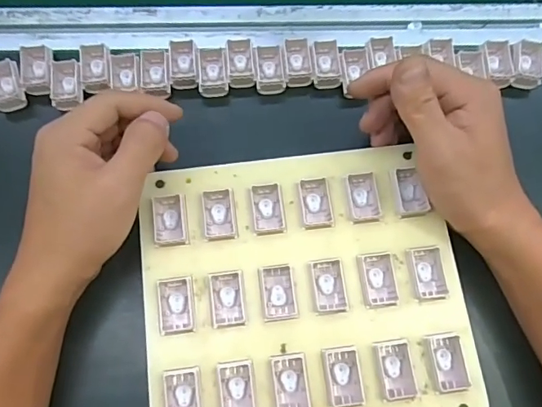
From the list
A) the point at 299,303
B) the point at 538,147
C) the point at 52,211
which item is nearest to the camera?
the point at 52,211

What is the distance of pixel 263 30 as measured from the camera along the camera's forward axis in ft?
1.26

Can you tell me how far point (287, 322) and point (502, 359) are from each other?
0.14 m

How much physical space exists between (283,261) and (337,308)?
0.04 meters

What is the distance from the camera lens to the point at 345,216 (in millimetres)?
317

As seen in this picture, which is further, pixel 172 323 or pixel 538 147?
pixel 538 147

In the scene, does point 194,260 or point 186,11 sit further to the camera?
point 186,11

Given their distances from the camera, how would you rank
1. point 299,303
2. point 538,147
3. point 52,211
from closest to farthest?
point 52,211 < point 299,303 < point 538,147

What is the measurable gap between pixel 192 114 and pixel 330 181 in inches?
4.88

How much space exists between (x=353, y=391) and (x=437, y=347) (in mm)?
60

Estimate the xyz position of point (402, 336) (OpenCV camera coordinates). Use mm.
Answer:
(81, 82, 296)

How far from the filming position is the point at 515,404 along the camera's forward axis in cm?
30.7

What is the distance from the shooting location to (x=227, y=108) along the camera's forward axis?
37.8 centimetres

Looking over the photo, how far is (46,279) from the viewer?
263 millimetres

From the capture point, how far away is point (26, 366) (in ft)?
0.88

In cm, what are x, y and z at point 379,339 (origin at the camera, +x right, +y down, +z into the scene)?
(6.6, 8.4, 29.5)

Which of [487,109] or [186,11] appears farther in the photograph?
[186,11]

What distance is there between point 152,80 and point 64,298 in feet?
0.57

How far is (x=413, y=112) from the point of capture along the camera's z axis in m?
0.27

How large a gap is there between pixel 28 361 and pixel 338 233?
0.647 feet

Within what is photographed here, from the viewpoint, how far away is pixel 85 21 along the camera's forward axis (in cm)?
38.2

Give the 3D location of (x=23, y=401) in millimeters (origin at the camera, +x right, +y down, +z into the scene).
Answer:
(-137, 110, 265)

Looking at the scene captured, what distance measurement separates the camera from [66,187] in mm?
268
